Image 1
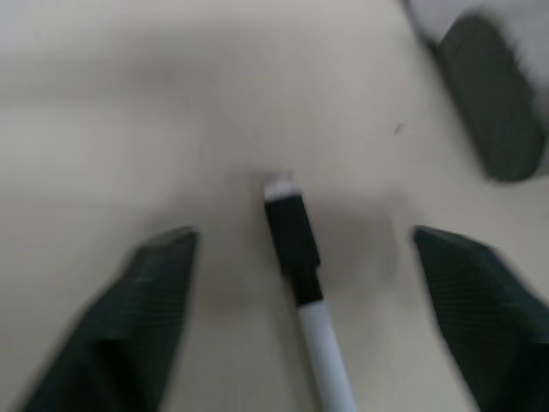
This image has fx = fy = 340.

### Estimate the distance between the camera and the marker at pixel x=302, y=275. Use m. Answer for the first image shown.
0.104 metres

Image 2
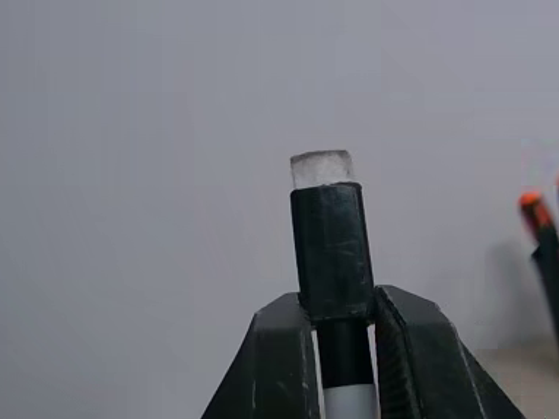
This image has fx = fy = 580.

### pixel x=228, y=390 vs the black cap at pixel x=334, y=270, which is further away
the black cap at pixel x=334, y=270

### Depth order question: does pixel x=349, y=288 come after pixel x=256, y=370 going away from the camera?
yes

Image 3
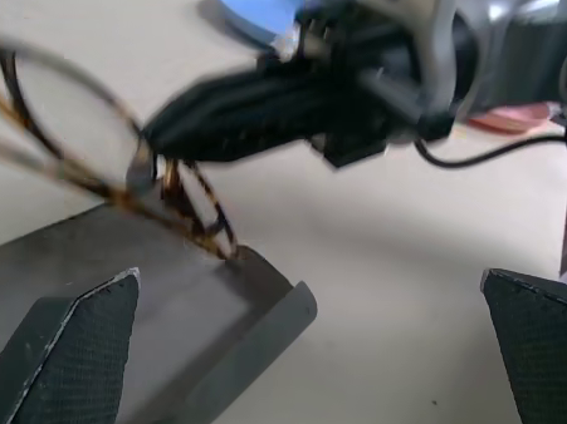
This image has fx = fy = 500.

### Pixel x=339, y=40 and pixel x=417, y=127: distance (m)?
0.048 metres

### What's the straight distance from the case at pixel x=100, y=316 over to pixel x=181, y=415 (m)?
0.130 metres

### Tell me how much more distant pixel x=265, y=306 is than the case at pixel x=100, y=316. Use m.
0.182 metres

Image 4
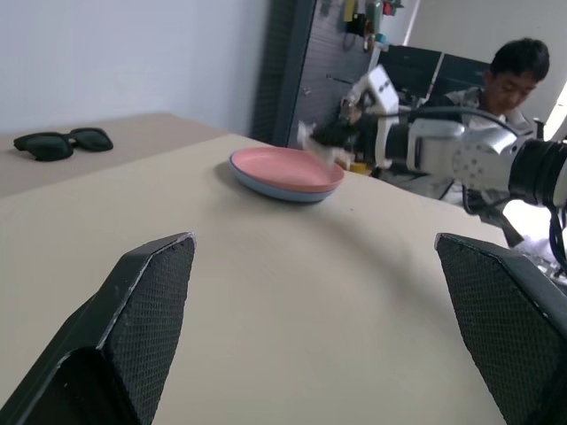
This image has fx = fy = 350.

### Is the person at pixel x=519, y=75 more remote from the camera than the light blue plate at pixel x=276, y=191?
yes

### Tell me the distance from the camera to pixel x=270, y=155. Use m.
0.680 metres

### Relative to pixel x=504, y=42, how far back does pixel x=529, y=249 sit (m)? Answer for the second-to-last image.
0.163 metres

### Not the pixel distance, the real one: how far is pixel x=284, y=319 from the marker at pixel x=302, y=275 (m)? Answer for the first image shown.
0.016 metres

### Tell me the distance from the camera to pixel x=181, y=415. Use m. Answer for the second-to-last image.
0.194 metres

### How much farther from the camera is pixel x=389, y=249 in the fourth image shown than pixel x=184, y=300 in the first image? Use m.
0.367 metres

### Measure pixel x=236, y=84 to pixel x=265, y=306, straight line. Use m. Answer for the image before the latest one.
0.118 metres

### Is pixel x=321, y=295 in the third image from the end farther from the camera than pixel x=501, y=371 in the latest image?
yes

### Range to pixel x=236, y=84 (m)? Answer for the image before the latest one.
0.208 metres

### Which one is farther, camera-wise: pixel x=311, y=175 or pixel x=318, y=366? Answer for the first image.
pixel x=311, y=175

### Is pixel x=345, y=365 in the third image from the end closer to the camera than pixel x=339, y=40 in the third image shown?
yes

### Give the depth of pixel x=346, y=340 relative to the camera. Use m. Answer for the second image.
0.098 metres

